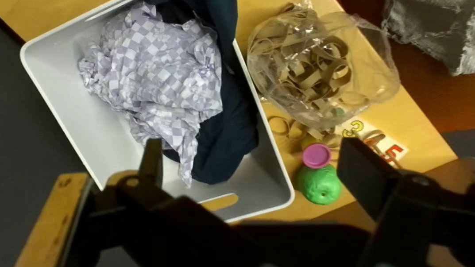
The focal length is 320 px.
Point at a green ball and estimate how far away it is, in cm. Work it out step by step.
Pixel: (319, 185)
Endpoints: (319, 168), (320, 204)
Size in the image = sqrt((320 - 319)^2 + (204 - 168)^2) = 36 px
True size ≈ 6.5 cm
Depth = focal length * true size / size in the image = 320 * 6.5 / 36 = 57.8 cm
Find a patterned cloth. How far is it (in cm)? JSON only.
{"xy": [152, 69], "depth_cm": 47.2}
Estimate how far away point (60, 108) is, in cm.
49.3
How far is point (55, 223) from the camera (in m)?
0.090
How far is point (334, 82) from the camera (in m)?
0.443
